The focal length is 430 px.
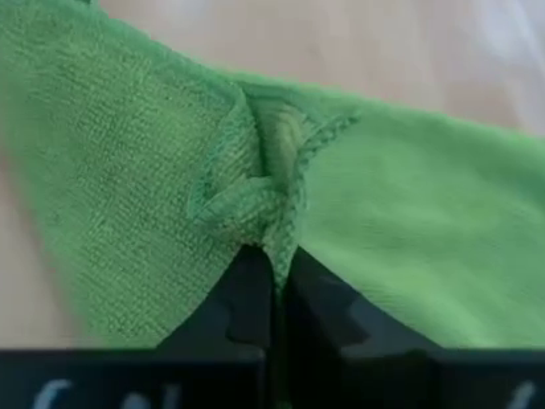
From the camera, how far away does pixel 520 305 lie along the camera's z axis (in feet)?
0.644

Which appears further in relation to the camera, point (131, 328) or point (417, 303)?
point (417, 303)

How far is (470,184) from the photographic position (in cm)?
21.3

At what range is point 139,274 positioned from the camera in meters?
0.131

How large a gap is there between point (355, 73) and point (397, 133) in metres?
0.040

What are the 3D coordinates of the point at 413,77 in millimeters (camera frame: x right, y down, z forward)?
(75, -68, 238)

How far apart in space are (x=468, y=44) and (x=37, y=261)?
261 mm

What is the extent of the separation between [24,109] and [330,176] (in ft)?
0.397

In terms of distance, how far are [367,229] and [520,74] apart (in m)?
0.167

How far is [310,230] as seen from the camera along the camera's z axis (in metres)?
0.174

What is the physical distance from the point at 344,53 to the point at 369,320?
0.618 ft

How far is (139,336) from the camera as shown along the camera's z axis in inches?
5.02

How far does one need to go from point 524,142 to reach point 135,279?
0.664 ft

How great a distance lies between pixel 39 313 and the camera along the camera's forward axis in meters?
0.130

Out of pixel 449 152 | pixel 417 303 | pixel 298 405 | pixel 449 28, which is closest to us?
pixel 298 405

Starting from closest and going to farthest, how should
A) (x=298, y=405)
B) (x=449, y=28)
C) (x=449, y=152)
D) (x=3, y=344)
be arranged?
(x=298, y=405) → (x=3, y=344) → (x=449, y=152) → (x=449, y=28)

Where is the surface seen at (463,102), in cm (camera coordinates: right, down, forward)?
(10.3, -5.5, 24.2)

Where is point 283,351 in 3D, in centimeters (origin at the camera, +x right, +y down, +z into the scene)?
(0.2, 2.9, 8.8)

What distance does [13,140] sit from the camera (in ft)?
0.475

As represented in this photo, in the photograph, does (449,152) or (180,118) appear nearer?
(180,118)

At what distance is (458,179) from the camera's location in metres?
0.212

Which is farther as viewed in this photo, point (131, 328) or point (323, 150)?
point (323, 150)

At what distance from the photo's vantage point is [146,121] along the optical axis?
136 millimetres
